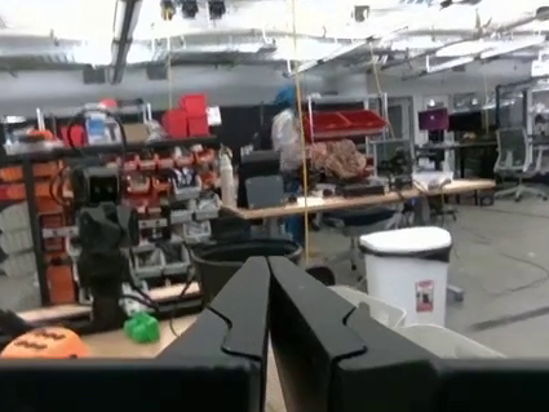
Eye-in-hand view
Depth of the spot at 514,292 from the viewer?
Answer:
10.0 ft
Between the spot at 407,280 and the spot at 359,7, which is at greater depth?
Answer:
the spot at 359,7
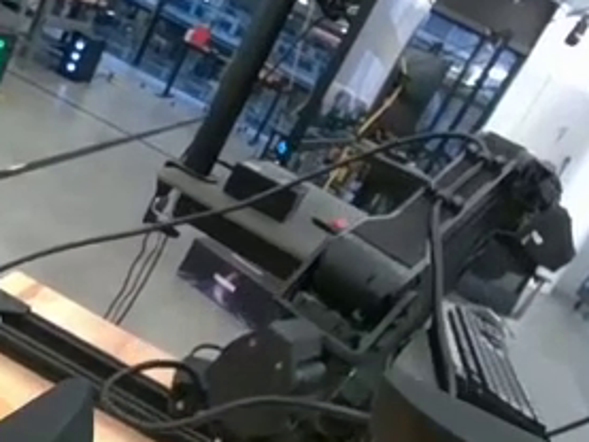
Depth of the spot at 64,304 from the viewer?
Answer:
2.6 ft
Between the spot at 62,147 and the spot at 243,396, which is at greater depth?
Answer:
the spot at 62,147
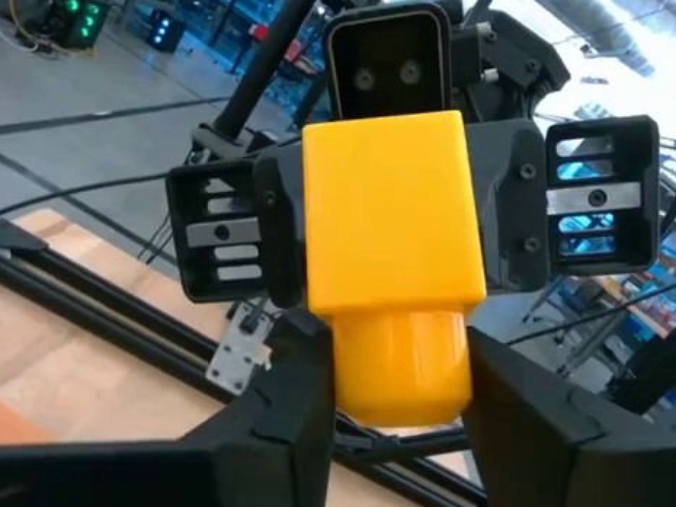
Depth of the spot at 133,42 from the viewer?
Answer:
16.4 ft
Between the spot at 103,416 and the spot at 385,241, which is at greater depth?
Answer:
the spot at 103,416
